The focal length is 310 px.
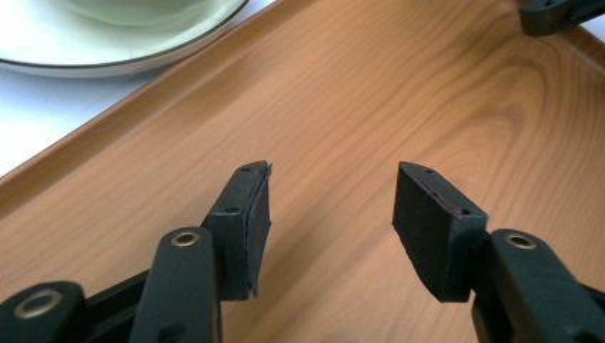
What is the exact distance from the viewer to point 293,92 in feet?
0.562

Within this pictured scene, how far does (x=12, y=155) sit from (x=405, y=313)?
0.617ft

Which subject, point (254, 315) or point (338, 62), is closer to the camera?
point (254, 315)

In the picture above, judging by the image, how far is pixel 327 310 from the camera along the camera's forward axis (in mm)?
134

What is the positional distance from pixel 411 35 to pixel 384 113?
0.220 feet

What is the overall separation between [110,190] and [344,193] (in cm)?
10.7

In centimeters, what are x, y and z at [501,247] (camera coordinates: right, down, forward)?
(4.2, 1.6, 6.5)

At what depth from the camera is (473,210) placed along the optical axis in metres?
0.073

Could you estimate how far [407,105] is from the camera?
18.2cm

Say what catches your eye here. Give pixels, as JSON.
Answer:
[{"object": "plate", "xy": [107, 60]}]

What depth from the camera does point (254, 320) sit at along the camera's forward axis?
0.127m

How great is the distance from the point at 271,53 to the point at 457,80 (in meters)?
0.118

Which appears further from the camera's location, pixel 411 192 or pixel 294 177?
pixel 294 177

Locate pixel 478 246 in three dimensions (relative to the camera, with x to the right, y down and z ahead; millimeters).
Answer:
(41, 17, 72)

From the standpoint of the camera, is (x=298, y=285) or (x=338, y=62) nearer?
(x=298, y=285)

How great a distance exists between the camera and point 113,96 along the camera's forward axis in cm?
15.3

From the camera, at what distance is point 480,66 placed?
0.667 ft

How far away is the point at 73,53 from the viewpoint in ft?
0.492
